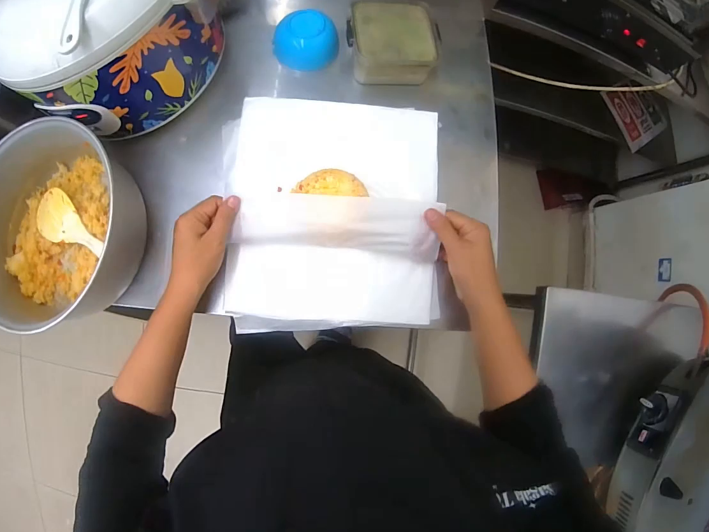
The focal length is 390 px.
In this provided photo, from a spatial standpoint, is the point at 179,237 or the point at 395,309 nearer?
the point at 179,237

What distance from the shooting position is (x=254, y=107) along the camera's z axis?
0.455 meters

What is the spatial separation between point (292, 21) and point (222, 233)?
283 millimetres

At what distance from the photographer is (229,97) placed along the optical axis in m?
0.460

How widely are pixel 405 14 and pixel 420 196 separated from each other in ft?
0.799

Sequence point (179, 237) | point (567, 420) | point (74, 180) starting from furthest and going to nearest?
point (567, 420)
point (74, 180)
point (179, 237)

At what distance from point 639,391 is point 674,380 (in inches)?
4.20

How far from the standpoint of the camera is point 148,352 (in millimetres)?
339

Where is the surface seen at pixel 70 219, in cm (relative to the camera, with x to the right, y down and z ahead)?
(-35.5, -6.4, 39.7)

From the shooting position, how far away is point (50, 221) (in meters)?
0.394

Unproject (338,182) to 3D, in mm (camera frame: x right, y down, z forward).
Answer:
(-17, -90, 418)

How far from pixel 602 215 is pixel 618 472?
1096mm

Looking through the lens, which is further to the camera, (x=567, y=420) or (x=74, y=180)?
(x=567, y=420)

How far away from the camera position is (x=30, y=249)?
1.270ft

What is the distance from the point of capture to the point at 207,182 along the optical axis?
0.451m

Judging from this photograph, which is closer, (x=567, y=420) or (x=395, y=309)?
(x=395, y=309)

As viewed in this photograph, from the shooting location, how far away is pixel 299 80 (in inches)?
19.01

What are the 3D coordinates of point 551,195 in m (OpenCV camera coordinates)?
(0.836, -0.304, 1.494)

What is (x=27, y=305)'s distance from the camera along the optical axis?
37.2 cm

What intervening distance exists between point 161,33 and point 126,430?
0.390 meters

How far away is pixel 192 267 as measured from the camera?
37.0 centimetres

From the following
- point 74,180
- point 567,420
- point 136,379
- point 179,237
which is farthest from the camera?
point 567,420

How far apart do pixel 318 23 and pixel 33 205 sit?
0.452m
